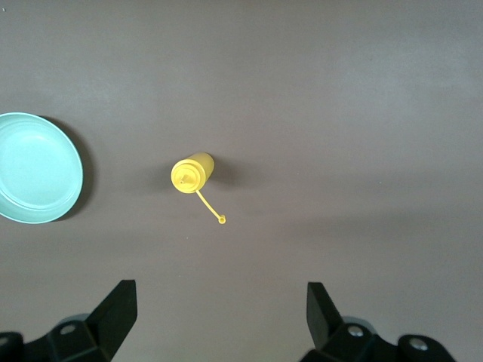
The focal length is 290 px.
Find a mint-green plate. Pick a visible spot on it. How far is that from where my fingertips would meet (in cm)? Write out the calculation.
Where the fingertips would meet: at (224, 288), depth: about 16.4 cm
Mint-green plate: at (41, 166), depth: about 52.8 cm
Ahead = object depth - fingertip depth = 52.8 - 16.4 = 36.4 cm
Right of the fingertips: about -35.9 cm
Down from the fingertips: about -8.9 cm
Straight-line distance = sqrt(ahead^2 + right^2 + down^2) = sqrt(36.4^2 + (-35.9)^2 + (-8.9)^2) = 51.9 cm
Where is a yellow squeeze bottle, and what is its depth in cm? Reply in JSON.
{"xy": [190, 173], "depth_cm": 39.0}
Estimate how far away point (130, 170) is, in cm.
53.6
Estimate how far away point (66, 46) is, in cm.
49.5
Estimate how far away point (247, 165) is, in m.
0.53
